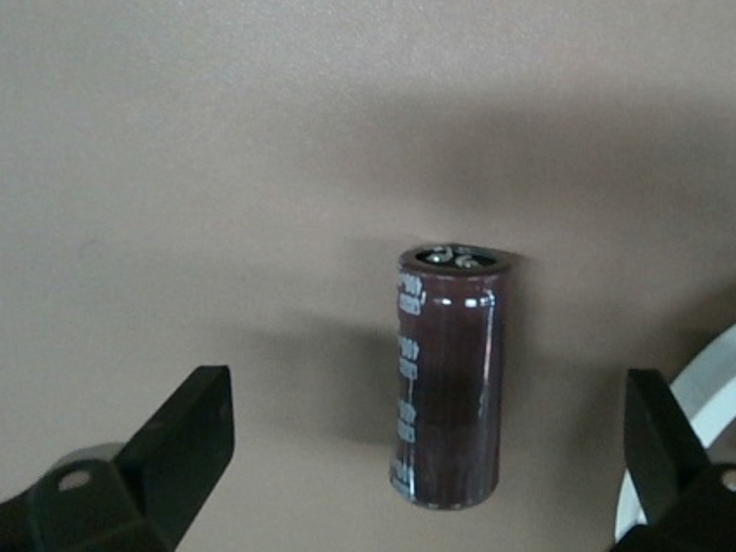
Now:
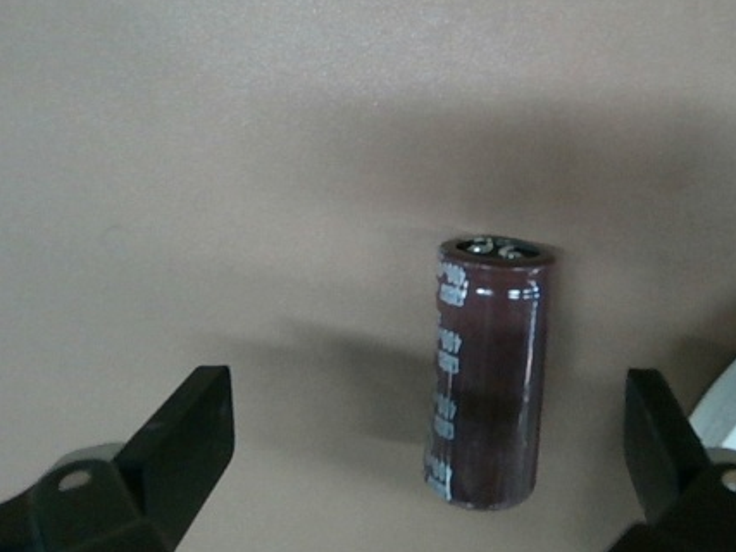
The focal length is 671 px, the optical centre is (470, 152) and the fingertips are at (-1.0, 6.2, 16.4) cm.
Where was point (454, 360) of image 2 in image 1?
[413, 367]
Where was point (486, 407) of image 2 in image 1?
[445, 413]
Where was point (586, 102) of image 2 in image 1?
[566, 94]
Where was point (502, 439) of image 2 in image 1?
[461, 442]
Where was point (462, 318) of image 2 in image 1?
[420, 326]
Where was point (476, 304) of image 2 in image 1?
[433, 313]
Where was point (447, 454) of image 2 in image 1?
[409, 456]
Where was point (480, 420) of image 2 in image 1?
[439, 424]
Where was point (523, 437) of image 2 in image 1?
[482, 441]
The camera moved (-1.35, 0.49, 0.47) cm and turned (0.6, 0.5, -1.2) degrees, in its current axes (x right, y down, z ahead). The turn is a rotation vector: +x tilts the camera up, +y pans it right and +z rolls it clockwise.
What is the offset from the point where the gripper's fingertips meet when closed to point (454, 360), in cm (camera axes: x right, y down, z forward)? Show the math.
Match in image 1: (413, 367)
Lens distortion: small
With the camera's turn undone = (413, 367) rotated by (-0.6, -0.5, 1.2) degrees = (402, 374)
Shift in x = 402 - 454 = -52 px
Pixels from centre = 402 - 470 = -68 px
Depth = (focal length * move right - pixels from centre * move ahead) / shift = (671 * (-1.35) - (-68) * 0.47) / (-52) = (-905.85 - (-31.96)) / (-52) = -873.89 / (-52) = 16.8 cm
Right of the camera = (x - centre x) * depth / focal length = (454 - 470) * 16.8 / 671 = -0.4 cm
Down from the camera = (y - centre y) * depth / focal length = (360 - 152) * 16.8 / 671 = 5.2 cm
From the fingertips = (right, down, depth) - fingertips = (-0.4, 5.2, 16.8) - (-1.0, 6.2, 16.4) = (0.6, -1.0, 0.4) cm
Would closing now pinch that exact spot? yes
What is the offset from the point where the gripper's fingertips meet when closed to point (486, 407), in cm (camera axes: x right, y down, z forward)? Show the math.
Match in image 1: (445, 413)
Lens distortion: small
With the camera's turn undone = (445, 413) rotated by (-0.6, -0.5, 1.2) degrees = (433, 421)
Shift in x = 433 - 486 = -53 px
Pixels from centre = 433 - 470 = -37 px
Depth = (focal length * move right - pixels from centre * move ahead) / shift = (671 * (-1.35) - (-37) * 0.47) / (-53) = (-905.85 - (-17.39)) / (-53) = -888.46 / (-53) = 16.8 cm
Right of the camera = (x - centre x) * depth / focal length = (486 - 470) * 16.8 / 671 = 0.4 cm
Down from the camera = (y - centre y) * depth / focal length = (407 - 152) * 16.8 / 671 = 6.4 cm
From the fingertips = (right, down, depth) - fingertips = (0.4, 6.4, 16.8) - (-1.0, 6.2, 16.4) = (1.4, 0.2, 0.4) cm
Would closing now pinch that exact spot? yes
